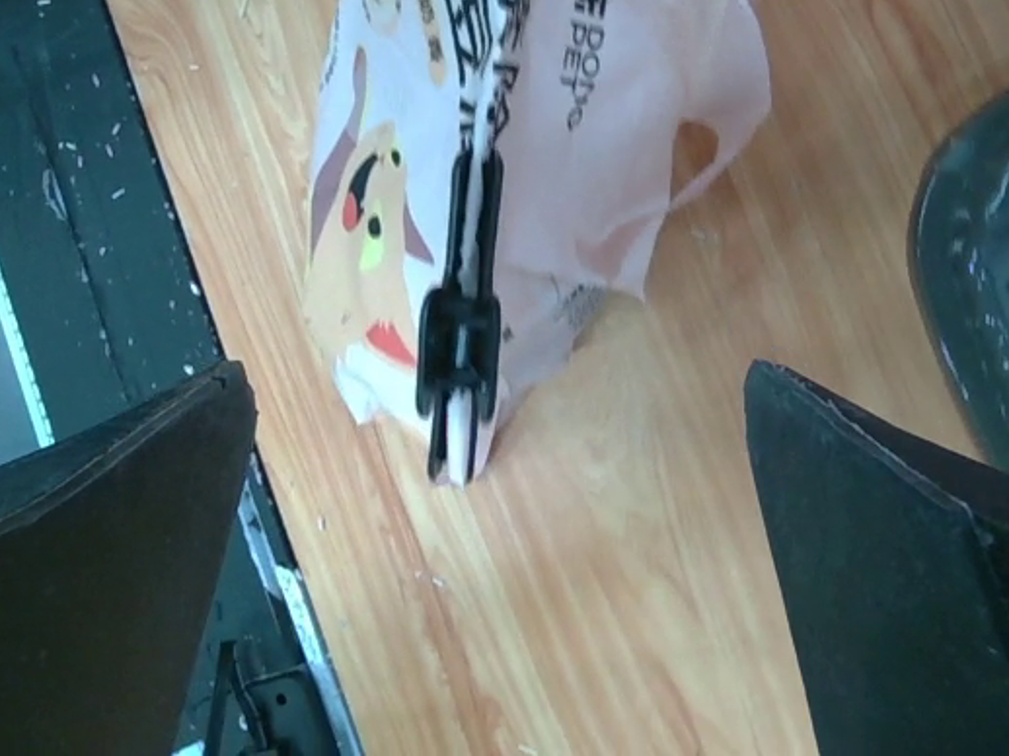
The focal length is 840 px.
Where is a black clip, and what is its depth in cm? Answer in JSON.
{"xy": [456, 361], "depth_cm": 23.0}
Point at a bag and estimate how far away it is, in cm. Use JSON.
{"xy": [544, 34], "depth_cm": 24.0}
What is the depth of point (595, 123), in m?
0.260
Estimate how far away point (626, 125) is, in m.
0.265
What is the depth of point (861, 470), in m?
0.100
